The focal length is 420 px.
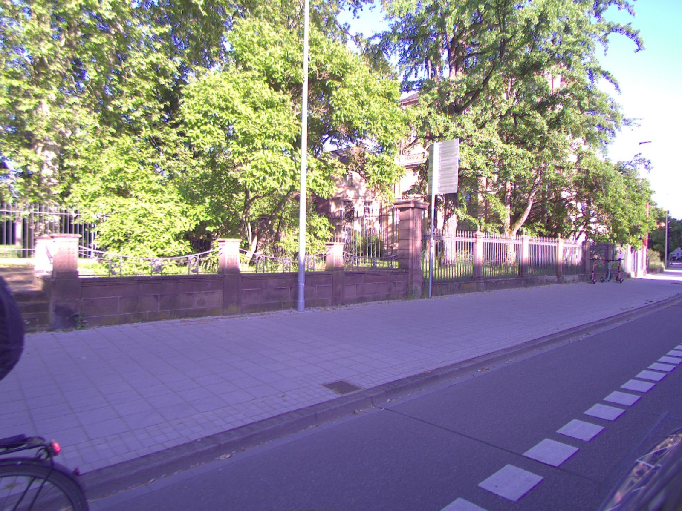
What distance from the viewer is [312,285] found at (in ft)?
32.8

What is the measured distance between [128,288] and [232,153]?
315 centimetres

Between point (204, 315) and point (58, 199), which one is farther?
point (58, 199)

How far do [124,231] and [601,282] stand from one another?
2092 centimetres

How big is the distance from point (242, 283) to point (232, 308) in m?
0.54

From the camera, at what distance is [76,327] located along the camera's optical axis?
649 centimetres

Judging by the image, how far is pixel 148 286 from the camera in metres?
7.39

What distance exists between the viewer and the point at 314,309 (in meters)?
9.48

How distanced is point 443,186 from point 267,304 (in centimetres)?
649

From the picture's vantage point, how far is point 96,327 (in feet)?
21.7

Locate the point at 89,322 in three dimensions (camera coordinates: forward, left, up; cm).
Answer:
(669, 415, -107)

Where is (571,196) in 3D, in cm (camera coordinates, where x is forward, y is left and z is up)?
(2972, -1543, 386)

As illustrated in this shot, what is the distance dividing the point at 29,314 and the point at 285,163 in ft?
17.0

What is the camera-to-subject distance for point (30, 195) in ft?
56.1

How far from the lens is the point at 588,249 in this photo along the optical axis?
22.9m

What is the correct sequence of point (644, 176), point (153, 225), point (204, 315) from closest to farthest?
point (204, 315), point (153, 225), point (644, 176)

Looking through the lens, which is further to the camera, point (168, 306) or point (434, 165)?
point (434, 165)

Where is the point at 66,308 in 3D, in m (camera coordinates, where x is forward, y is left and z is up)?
(6.42, 4.36, -0.82)

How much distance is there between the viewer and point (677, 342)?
26.5 feet

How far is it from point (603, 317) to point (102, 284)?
10.9 m

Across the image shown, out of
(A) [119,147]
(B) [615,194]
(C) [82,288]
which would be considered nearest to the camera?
(C) [82,288]

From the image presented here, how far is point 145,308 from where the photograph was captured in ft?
24.1

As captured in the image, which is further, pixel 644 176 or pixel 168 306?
pixel 644 176
